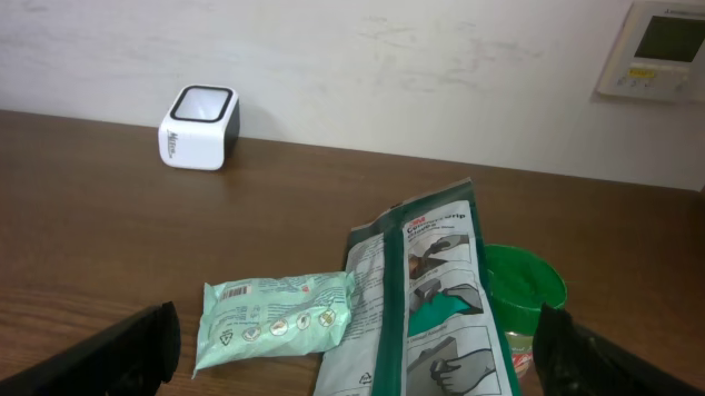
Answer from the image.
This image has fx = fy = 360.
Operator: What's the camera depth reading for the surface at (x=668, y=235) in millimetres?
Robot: approximately 477 mm
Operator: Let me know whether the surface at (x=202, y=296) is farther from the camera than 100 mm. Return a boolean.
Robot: true
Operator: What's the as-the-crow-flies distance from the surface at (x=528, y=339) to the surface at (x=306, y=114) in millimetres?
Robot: approximately 475 mm
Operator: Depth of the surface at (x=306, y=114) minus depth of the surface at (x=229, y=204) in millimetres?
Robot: approximately 160 mm
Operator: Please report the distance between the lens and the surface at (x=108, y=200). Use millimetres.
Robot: approximately 423 mm
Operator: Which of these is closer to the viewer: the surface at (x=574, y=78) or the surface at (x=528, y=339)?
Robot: the surface at (x=528, y=339)
